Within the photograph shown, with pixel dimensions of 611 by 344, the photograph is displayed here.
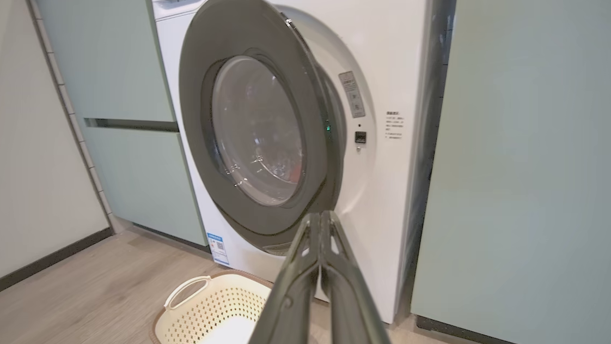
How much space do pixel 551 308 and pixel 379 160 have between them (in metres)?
0.420

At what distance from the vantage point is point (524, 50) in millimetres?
344

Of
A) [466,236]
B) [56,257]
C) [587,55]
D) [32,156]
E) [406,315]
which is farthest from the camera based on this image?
[56,257]

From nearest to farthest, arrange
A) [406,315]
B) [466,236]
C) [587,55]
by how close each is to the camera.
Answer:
[587,55], [466,236], [406,315]

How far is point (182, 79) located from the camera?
2.066ft

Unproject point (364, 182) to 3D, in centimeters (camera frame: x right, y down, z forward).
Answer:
(12.0, 2.3, 53.3)

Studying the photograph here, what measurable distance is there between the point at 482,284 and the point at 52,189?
1375 mm

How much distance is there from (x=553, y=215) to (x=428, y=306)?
31.2 centimetres

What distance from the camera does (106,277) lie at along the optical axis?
3.038ft

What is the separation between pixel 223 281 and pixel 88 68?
776 mm

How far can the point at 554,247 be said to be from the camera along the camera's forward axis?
0.408 meters

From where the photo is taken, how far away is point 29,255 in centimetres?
94.0

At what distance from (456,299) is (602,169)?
34.4cm

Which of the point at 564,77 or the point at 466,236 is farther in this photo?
the point at 466,236

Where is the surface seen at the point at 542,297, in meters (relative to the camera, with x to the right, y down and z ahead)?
(0.434, 0.231, 0.445)

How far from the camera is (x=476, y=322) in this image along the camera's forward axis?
1.714ft

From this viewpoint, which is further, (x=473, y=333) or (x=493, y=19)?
(x=473, y=333)

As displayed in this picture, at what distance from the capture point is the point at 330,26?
1.468 feet

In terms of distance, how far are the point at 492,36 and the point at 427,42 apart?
3.41 inches

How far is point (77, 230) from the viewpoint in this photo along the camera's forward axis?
1074 millimetres

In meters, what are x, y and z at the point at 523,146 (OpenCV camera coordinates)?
(0.333, -0.038, 0.382)

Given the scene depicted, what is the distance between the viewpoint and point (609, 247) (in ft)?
1.215

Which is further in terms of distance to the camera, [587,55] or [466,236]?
[466,236]
